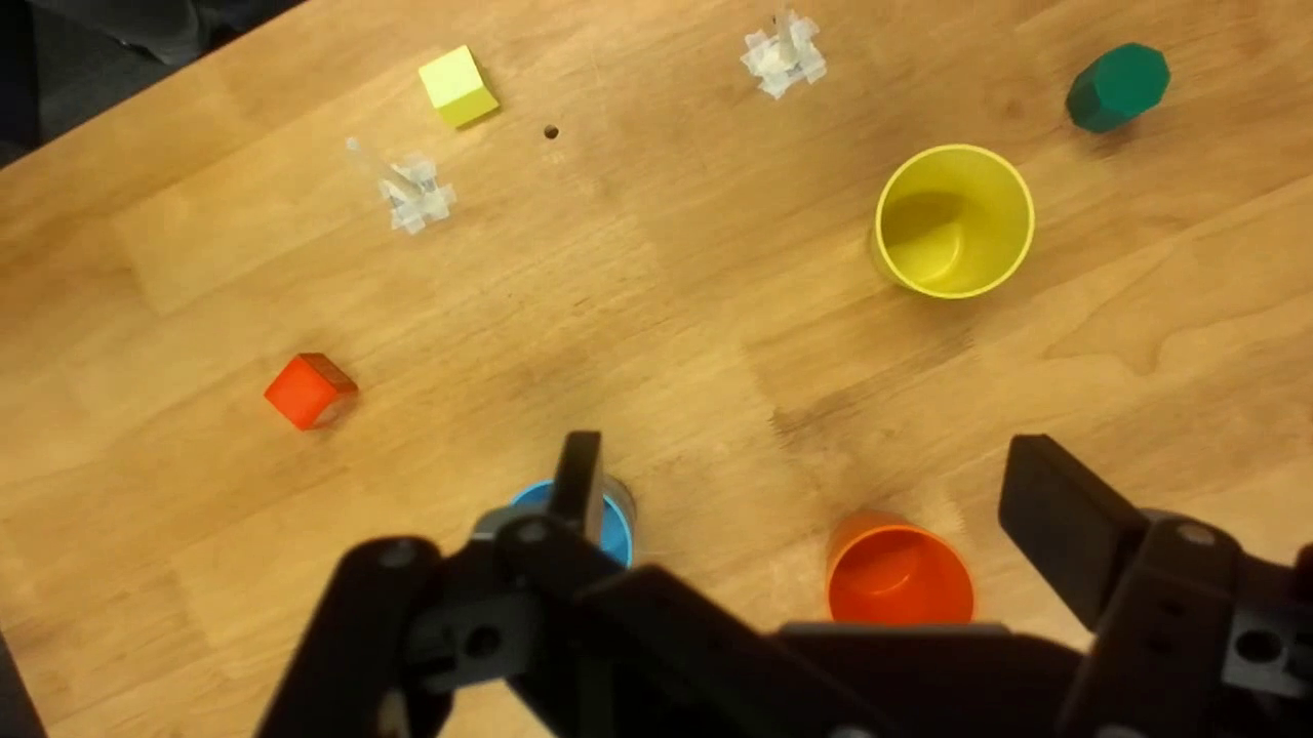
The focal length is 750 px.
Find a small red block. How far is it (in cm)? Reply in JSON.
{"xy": [312, 391], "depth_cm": 48.0}
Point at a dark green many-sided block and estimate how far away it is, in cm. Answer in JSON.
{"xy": [1119, 88], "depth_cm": 41.2}
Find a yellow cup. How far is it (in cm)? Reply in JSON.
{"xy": [955, 211], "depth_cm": 45.6}
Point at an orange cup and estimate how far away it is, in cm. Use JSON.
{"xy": [896, 572], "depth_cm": 47.1}
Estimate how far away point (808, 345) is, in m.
0.474
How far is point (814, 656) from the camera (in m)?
0.090
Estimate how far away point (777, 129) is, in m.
0.470
